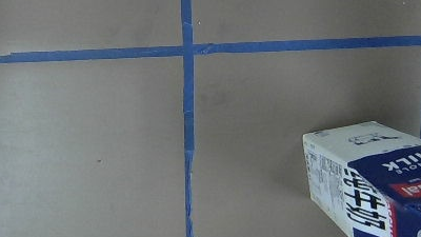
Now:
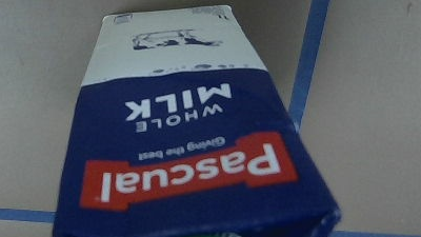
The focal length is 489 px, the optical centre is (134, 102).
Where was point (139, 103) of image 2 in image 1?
[389, 163]
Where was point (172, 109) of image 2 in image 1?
[408, 163]
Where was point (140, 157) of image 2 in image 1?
[410, 181]
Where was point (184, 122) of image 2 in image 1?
[419, 166]
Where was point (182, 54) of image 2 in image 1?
[387, 143]
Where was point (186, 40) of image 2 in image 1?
[382, 137]
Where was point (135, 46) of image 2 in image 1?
[355, 143]
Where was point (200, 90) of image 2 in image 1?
[416, 154]
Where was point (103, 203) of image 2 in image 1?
[411, 195]
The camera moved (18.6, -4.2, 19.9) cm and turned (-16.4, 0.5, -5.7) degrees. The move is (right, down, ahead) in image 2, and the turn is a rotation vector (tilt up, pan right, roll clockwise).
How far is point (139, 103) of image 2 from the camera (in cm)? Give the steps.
Same point in image 1: (389, 163)
Lens distortion: small
Without the rotation = (389, 163) rotated by (16.4, -0.5, 5.7) degrees = (383, 47)
Disparity in x = 383 - 139 = 244 px
Pixels from centre = 383 - 134 = 249 px
Depth = (focal length × move right - pixels from centre × move ahead) / disparity = (489 × 18.6 - 249 × 19.9) / 244 = (9095.4 - 4955.1) / 244 = 4140.3 / 244 = 17.0 cm
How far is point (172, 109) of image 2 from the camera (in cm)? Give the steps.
Same point in image 1: (408, 163)
Lens distortion: small
Without the rotation = (408, 163) rotated by (16.4, -0.5, 5.7) degrees = (401, 49)
Disparity in x = 401 - 172 = 229 px
Pixels from centre = 401 - 134 = 267 px
Depth = (focal length × move right - pixels from centre × move ahead) / disparity = (489 × 18.6 - 267 × 19.9) / 229 = (9095.4 - 5313.3) / 229 = 3782.1 / 229 = 16.5 cm
